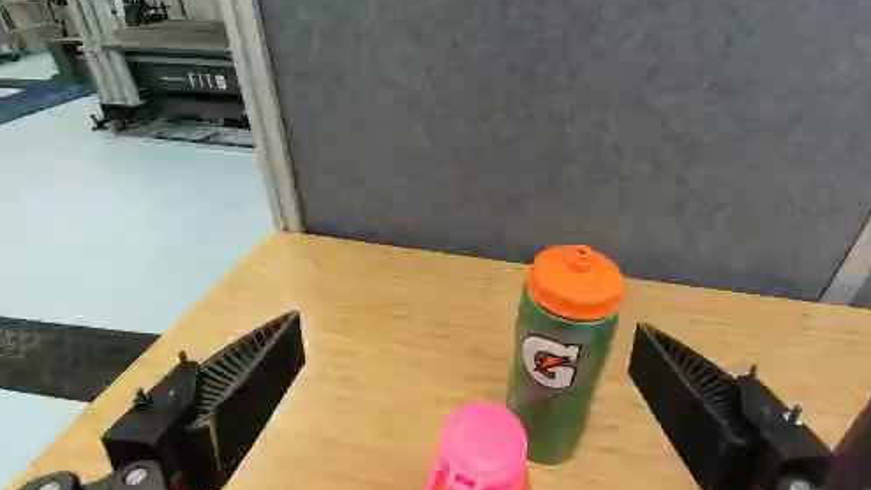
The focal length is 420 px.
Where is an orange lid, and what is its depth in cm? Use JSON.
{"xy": [577, 282], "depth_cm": 29.3}
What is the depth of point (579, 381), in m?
0.323
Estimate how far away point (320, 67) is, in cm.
57.5
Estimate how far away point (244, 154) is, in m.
2.698
